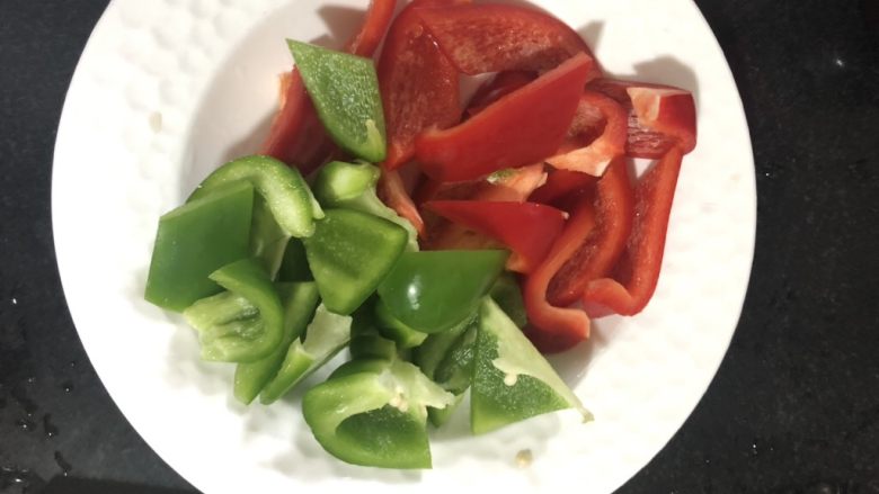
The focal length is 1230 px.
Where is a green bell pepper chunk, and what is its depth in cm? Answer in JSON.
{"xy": [374, 413], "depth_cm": 40.0}
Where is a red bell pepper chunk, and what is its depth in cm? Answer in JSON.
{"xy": [508, 128], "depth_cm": 39.5}
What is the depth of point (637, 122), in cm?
40.5
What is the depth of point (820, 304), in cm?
46.5
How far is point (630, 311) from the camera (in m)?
0.41
